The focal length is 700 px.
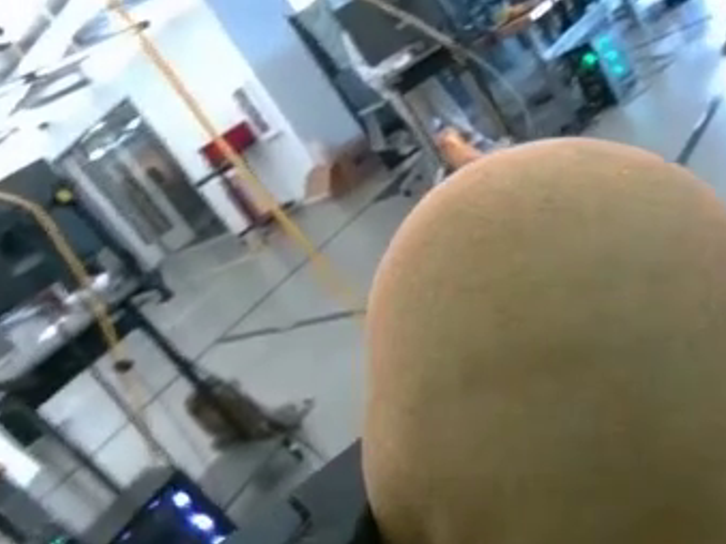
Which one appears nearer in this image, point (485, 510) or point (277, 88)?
point (485, 510)

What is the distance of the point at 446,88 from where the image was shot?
4344 millimetres

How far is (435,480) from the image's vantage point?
67mm

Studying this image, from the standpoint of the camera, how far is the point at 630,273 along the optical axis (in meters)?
0.063

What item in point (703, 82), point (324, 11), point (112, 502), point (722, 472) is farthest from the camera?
point (324, 11)

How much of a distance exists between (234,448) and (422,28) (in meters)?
2.373

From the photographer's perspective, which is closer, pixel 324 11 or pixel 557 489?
pixel 557 489

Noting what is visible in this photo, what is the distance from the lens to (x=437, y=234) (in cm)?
7.1

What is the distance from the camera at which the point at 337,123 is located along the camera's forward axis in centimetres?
579.4

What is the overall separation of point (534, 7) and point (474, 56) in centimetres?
66.4

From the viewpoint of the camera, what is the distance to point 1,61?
5.501 m

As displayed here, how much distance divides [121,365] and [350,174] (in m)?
3.480

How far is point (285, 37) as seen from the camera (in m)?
5.668

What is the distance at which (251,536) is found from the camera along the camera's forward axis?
0.068 m

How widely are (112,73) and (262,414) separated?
3710 mm

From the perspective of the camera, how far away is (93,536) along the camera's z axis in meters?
2.284

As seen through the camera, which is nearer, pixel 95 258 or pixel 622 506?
pixel 622 506

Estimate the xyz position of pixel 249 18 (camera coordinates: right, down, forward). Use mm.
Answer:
(-814, -1910, 5617)

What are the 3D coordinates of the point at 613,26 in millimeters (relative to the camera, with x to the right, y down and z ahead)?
(1763, -1735, 4745)

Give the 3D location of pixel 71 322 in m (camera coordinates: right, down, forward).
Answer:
(-0.951, 0.175, 2.537)

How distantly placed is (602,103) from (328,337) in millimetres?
2374

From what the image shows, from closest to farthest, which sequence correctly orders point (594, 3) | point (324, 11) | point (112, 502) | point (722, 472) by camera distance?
point (722, 472)
point (112, 502)
point (594, 3)
point (324, 11)
